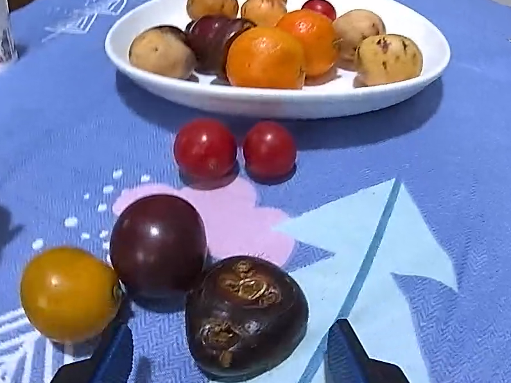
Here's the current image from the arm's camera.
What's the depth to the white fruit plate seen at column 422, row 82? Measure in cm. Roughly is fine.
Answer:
20
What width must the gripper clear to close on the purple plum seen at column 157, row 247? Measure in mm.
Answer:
37
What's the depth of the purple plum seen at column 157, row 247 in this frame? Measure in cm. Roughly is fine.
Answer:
14
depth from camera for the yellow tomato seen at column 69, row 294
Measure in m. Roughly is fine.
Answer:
0.13
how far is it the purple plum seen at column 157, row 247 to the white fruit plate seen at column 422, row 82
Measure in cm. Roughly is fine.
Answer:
17
